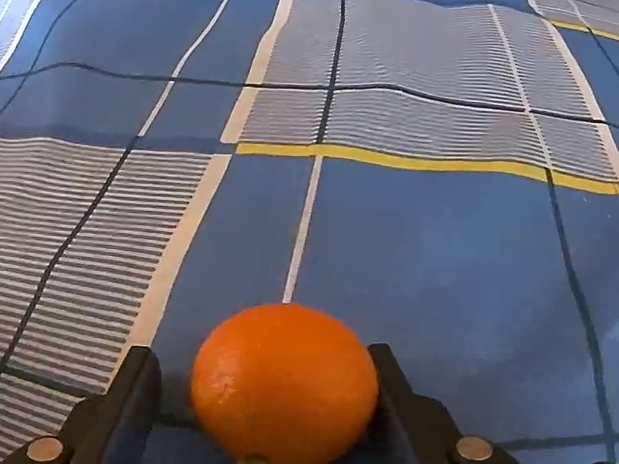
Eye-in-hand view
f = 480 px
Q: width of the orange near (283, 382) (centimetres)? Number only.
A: 3.9
